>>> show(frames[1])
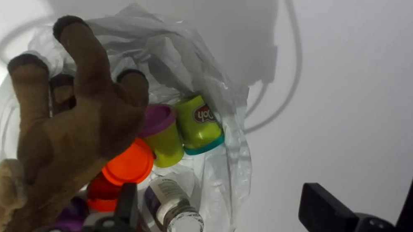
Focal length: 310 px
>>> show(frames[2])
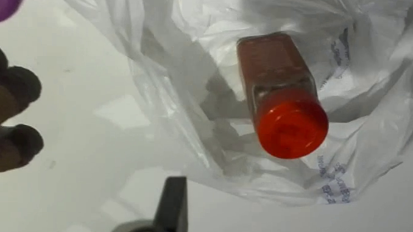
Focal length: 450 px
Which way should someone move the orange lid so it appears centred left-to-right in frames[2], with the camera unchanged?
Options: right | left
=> left
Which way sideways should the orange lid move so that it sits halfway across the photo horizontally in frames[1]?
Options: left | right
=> right
